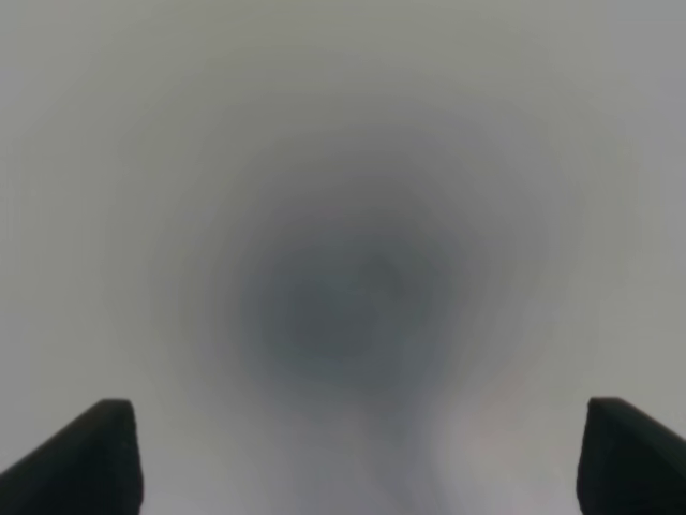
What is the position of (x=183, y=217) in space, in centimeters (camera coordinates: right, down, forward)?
(-6.2, -1.5, 25.8)

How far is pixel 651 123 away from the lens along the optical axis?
255 mm

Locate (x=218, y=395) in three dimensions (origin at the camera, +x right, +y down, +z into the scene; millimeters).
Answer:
(-49, 56, 259)

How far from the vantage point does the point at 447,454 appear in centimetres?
25.4

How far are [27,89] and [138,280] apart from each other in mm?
90

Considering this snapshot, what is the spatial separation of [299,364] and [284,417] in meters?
0.02

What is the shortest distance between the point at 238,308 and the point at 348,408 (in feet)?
0.19

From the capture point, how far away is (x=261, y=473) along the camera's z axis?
0.823 ft

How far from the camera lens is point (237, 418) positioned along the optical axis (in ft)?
0.85

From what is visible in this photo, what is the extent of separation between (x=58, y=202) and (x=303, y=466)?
141 mm

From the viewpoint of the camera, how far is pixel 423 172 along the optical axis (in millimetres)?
256

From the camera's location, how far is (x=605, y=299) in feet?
0.82

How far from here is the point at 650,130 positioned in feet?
0.84

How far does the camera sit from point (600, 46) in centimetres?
25.8

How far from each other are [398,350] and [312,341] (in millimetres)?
34

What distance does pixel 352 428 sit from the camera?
0.26 meters

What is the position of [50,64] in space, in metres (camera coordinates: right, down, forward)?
(-0.118, -0.077, 0.267)

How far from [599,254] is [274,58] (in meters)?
0.15
